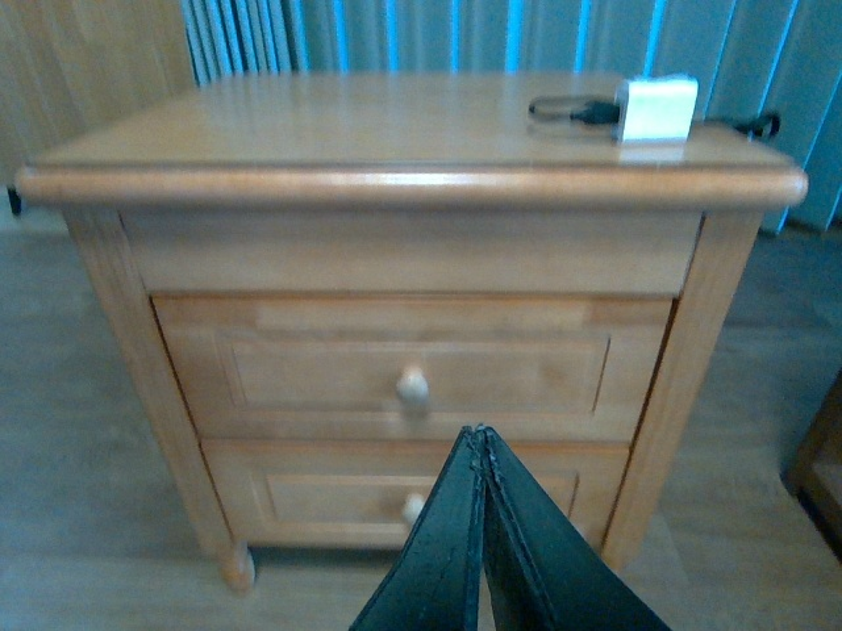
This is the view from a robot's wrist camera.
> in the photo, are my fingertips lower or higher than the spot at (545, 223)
Lower.
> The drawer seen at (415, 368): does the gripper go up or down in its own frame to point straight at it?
Down.
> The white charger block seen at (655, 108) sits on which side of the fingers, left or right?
Right.
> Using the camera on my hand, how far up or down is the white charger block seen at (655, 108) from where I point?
Up: 0.8 in.
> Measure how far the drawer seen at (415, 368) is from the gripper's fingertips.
11.7 in.
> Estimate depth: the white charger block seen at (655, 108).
13.2 in.
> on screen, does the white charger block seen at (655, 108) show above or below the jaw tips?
Above.
